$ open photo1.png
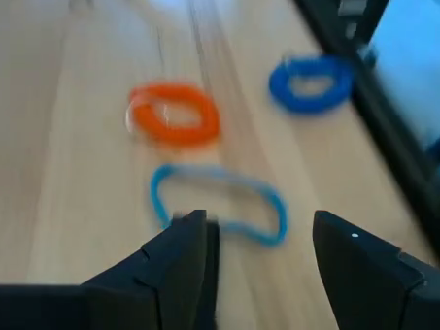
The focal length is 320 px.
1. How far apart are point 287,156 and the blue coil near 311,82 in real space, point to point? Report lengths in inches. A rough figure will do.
Approx. 3 in.
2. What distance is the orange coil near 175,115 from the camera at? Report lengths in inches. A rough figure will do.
Approx. 8 in.
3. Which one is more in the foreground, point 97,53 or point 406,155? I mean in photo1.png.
Point 406,155.
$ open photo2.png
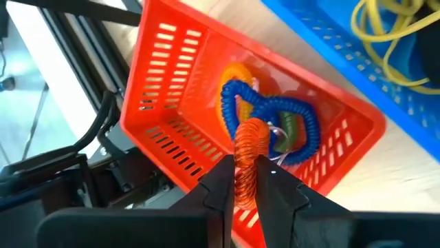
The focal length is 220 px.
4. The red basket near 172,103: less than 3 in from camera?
No.
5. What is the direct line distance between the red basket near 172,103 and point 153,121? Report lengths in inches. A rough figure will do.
Approx. 1 in.
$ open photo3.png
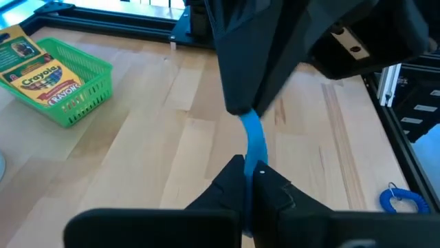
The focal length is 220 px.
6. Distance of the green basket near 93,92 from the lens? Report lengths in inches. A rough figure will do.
Approx. 13 in.
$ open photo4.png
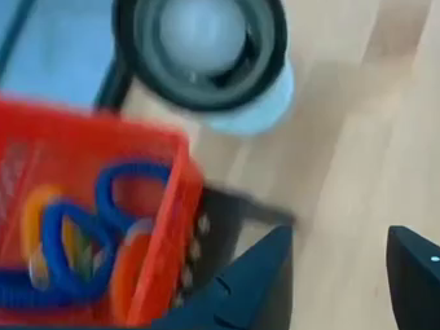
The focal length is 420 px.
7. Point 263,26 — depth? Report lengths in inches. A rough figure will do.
Approx. 11 in.
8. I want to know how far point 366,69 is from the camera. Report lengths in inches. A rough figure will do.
Approx. 15 in.
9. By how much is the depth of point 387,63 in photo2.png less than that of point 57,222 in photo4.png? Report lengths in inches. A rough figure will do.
6 in.
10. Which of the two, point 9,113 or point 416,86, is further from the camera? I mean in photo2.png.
Point 9,113.
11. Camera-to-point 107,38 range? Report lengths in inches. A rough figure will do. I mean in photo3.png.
Approx. 19 in.
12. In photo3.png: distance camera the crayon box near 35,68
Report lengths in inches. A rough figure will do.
Approx. 13 in.
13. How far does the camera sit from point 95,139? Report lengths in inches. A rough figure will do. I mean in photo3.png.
Approx. 13 in.
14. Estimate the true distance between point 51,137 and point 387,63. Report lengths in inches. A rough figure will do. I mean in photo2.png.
Approx. 113 in.
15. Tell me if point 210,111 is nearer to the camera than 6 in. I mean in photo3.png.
No.
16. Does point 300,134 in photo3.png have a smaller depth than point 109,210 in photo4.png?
No.
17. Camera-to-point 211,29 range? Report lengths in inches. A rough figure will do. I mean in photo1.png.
Approx. 10 in.
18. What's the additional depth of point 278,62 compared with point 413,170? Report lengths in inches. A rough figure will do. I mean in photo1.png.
Approx. 2 in.
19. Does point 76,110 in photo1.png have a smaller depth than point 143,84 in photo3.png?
Yes.
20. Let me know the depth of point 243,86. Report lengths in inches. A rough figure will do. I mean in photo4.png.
Approx. 11 in.
